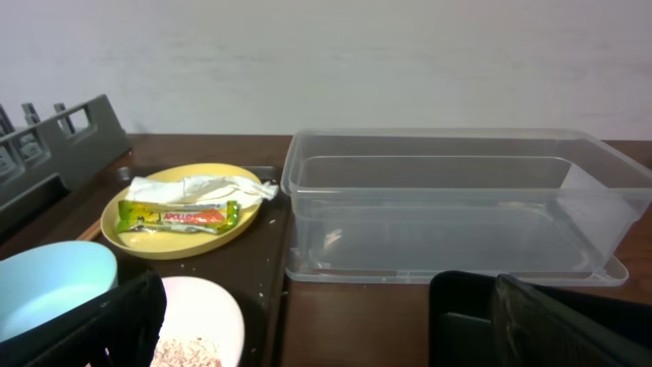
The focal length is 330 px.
Question: How far does the TCP still need to travel forward to reach the level of the light blue bowl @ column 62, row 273?
A) 16.1 cm
B) 8.3 cm
Answer: A)

Question: The gripper needs to line up with the light blue bowl; what side-to-side move does that take?
A) 23.6 cm left
B) 23.6 cm right
Answer: A)

